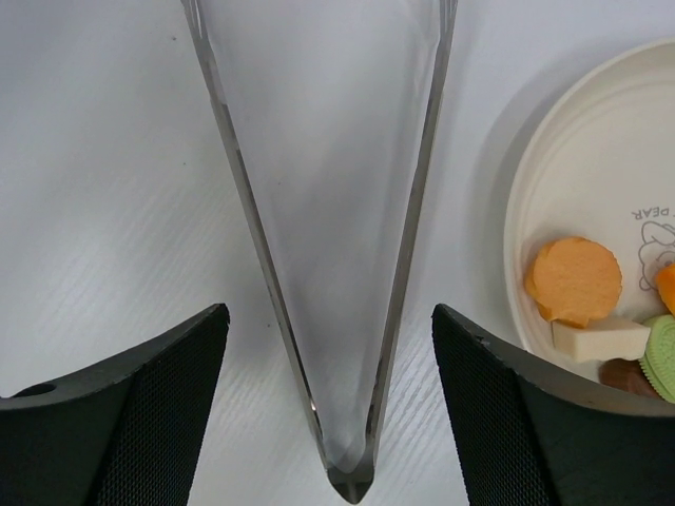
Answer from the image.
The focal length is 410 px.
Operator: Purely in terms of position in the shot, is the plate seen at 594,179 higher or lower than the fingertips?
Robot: In the shot, the plate seen at 594,179 appears higher than the fingertips.
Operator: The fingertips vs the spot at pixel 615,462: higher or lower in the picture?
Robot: In the picture, the fingertips appear higher than the spot at pixel 615,462.
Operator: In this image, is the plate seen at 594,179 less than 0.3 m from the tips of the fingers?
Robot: yep
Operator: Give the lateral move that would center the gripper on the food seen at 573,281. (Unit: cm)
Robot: 11.2 cm to the right.
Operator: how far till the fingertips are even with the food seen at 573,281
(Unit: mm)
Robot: I'd say 32 mm.
